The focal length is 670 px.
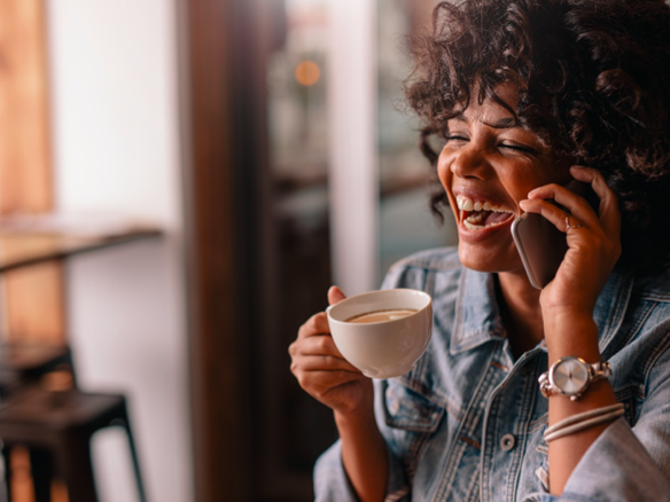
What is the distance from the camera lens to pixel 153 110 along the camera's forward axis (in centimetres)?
210

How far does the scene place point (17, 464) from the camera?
225 centimetres

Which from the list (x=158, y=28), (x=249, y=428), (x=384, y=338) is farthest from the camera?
(x=249, y=428)

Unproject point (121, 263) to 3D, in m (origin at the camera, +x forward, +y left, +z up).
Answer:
(2.17, 0.69, -0.04)

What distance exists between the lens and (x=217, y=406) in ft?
7.47

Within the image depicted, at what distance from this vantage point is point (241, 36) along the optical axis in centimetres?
229

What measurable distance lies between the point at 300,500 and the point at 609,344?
1.85 m

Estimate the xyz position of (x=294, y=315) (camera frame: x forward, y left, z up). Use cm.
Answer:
(248, 15, -24)

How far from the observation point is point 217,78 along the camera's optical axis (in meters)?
2.20

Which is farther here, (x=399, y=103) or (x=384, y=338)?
(x=399, y=103)

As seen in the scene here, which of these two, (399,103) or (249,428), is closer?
(399,103)

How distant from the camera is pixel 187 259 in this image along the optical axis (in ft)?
7.07

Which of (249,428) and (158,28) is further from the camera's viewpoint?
(249,428)

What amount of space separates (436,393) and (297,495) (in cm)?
164

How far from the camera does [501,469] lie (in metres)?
0.93

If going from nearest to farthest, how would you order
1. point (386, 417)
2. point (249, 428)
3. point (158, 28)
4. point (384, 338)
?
point (384, 338)
point (386, 417)
point (158, 28)
point (249, 428)

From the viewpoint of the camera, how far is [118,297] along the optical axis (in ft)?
7.22

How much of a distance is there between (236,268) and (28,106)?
2.87 feet

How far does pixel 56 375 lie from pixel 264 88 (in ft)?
3.80

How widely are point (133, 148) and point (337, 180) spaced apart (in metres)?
0.73

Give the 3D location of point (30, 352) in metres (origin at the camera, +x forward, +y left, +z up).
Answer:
(1.96, 0.89, -0.30)

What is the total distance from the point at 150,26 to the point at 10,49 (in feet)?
1.72

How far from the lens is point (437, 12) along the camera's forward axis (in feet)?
3.30
